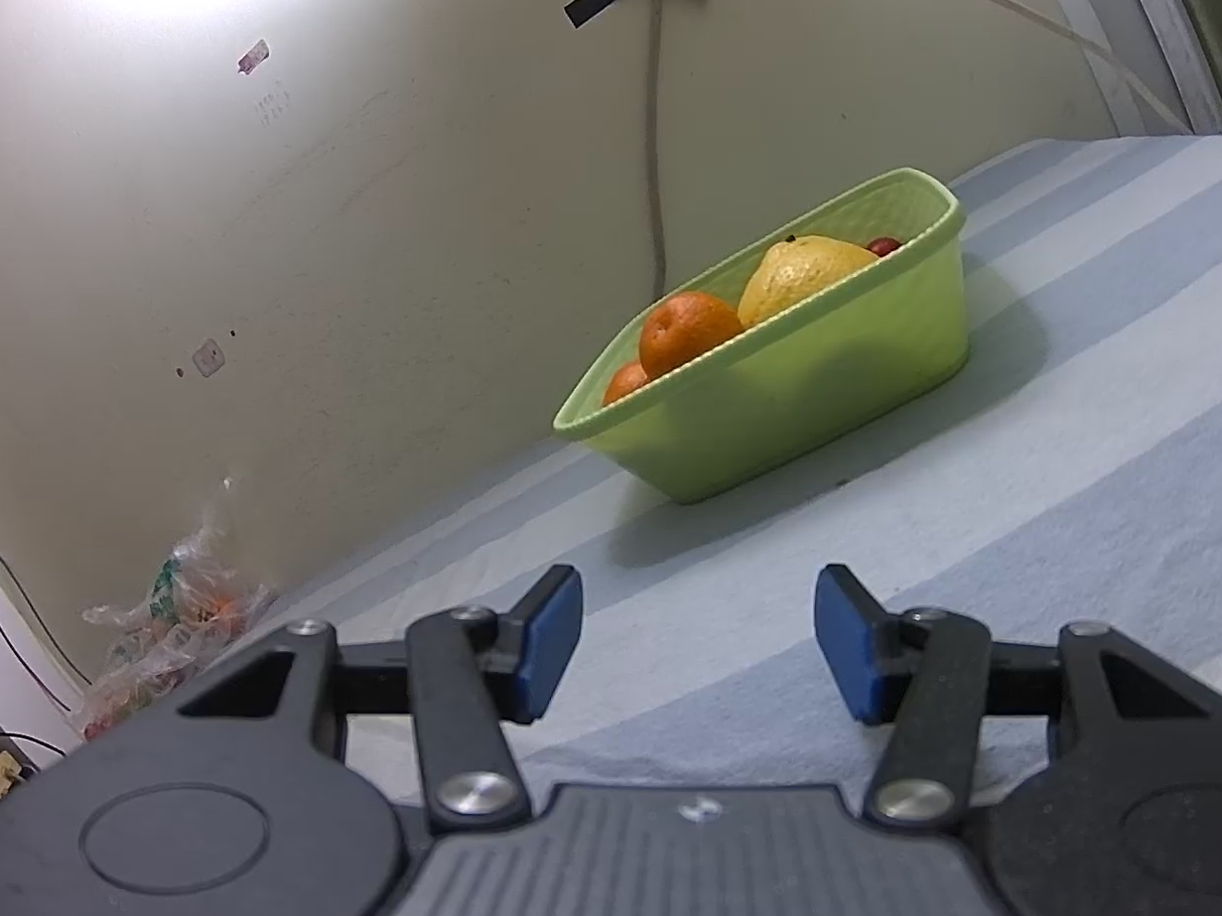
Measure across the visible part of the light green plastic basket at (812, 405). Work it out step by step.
Physical size ≈ 15.1 cm
Opposite edges: (593, 449), (960, 252)
Apparent size = √((960 - 593)² + (449 - 252)²) = 417 px
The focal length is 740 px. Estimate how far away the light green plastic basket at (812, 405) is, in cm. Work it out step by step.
Distance = focal length × physical size / apparent size = 740 × 15.1 / 417 = 26.8 cm
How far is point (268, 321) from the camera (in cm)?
55.2
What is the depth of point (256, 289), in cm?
54.3
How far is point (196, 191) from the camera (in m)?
0.511
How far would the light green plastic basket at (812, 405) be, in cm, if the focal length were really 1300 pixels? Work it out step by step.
Distance = focal length × physical size / apparent size = 1300 × 15.1 / 417 = 47.1 cm
